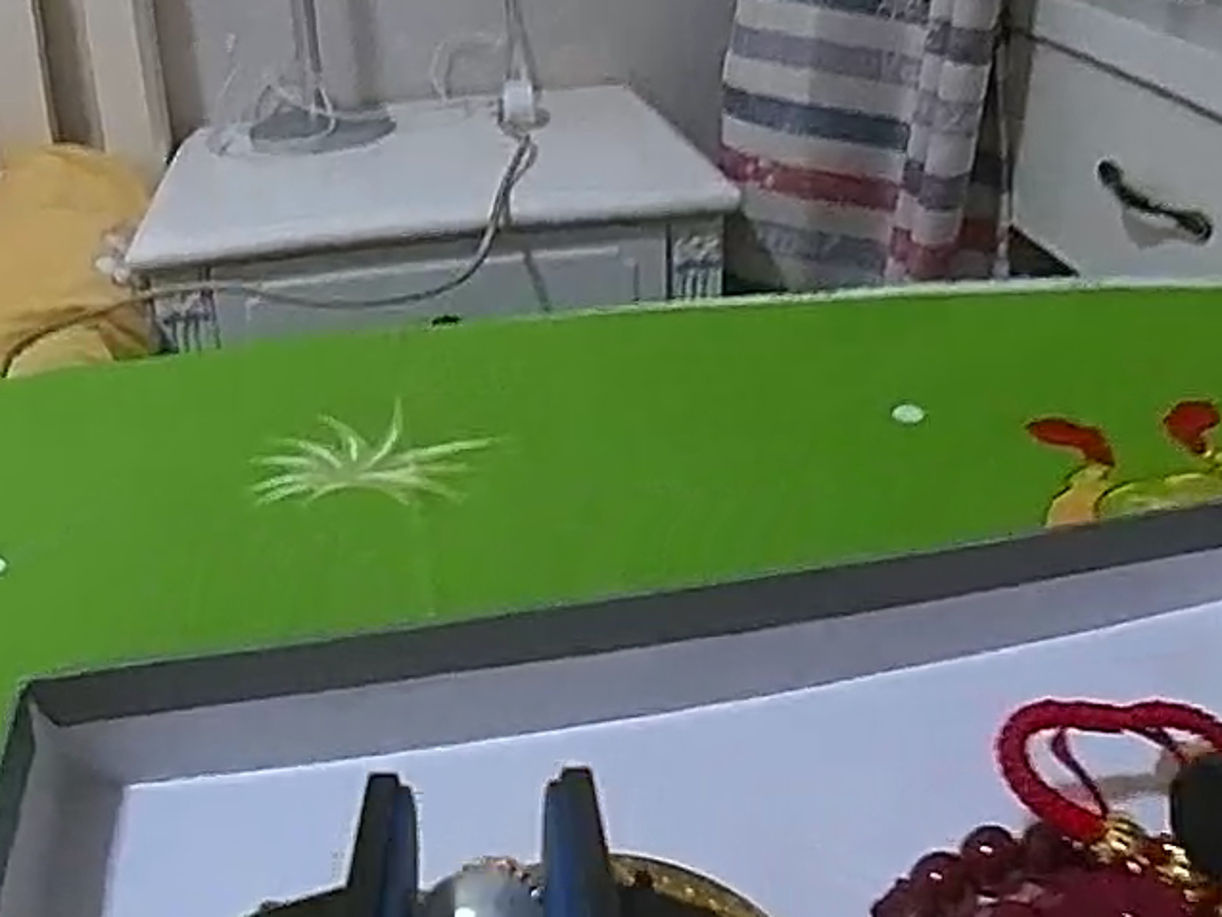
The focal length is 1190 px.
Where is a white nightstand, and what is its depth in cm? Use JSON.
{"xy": [256, 242], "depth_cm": 95.1}
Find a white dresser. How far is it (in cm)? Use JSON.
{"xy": [1194, 139], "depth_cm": 62.0}
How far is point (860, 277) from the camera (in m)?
1.032
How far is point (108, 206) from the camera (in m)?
1.089
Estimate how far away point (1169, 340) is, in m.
0.381
